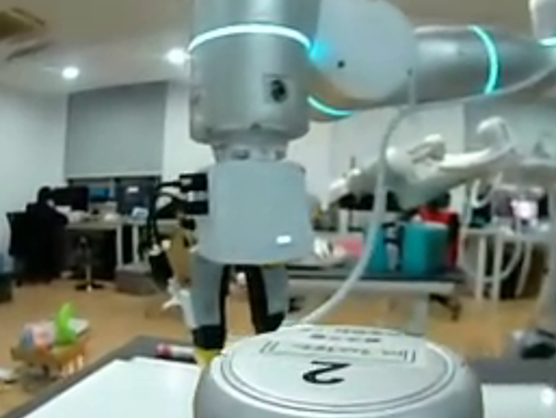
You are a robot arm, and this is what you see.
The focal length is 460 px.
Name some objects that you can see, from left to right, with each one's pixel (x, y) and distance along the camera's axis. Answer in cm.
computer monitor: [72, 196], 485.1 cm
white desk: [303, 282], 144.5 cm
teal container: [425, 245], 147.6 cm

